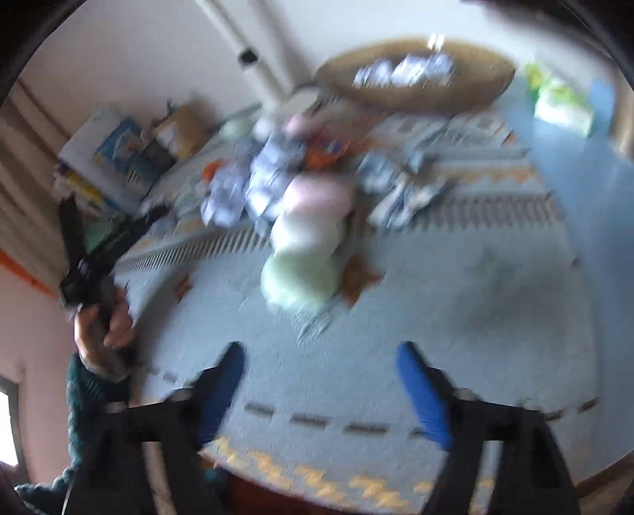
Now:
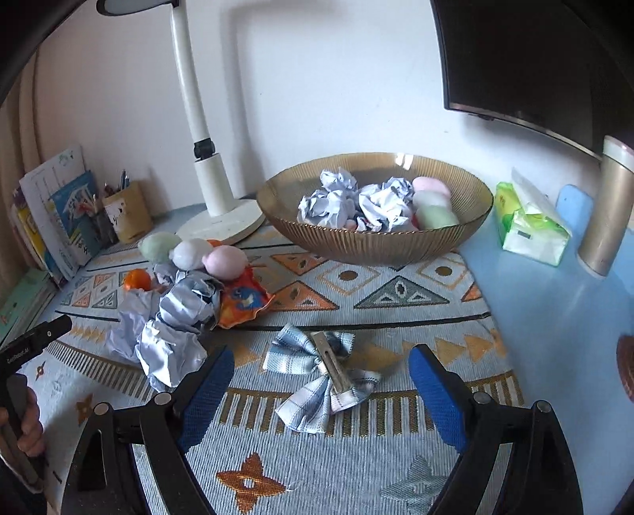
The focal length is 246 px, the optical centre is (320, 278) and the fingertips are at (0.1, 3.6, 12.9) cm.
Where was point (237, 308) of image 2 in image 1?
[320, 156]
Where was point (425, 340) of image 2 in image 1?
[476, 168]
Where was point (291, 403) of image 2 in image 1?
[379, 209]
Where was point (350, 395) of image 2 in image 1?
[424, 198]
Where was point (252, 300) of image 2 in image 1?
[332, 149]
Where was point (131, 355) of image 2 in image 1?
[230, 215]
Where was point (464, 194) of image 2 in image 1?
[492, 64]
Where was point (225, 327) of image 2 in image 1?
[313, 171]
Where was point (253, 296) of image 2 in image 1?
[332, 145]
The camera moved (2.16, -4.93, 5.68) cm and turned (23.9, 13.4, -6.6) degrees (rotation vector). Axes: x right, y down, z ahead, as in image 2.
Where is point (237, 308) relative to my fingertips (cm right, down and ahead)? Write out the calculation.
In image 1: (320, 156)
Lens distortion: too large to triangulate
Depth by eye ≈ 19.5 cm
Right of the camera ≈ -6.9 cm
Down from the camera ≈ 2.5 cm
From the fingertips = (right, down, depth) - fingertips = (-6.9, 2.5, 19.5) - (0.1, 3.6, 12.9) = (-7.0, -1.1, 6.6) cm
Would the fingertips close on that exact spot? no
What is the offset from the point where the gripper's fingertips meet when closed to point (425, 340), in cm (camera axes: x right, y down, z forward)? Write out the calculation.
In image 1: (476, 168)
Lens distortion: too large to triangulate
Depth by eye ≈ 17.1 cm
Right of the camera ≈ 8.1 cm
Down from the camera ≈ 4.7 cm
From the fingertips = (right, down, depth) - fingertips = (8.1, 4.7, 17.1) - (0.1, 3.6, 12.9) = (8.0, 1.1, 4.2) cm
Would the fingertips close on that exact spot? no
